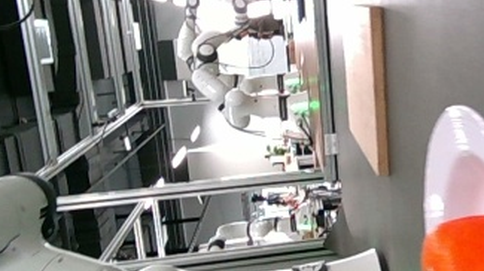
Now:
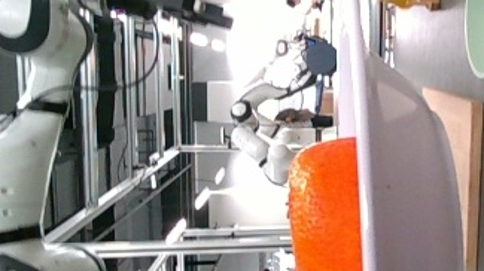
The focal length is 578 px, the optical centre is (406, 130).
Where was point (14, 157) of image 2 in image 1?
out of view
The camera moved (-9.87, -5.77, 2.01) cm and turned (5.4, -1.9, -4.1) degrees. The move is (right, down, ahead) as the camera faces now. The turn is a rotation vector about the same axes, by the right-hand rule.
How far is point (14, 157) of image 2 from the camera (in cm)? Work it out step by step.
Same point in image 1: out of view, so can't triangulate
Estimated depth ≈ 81.8 cm
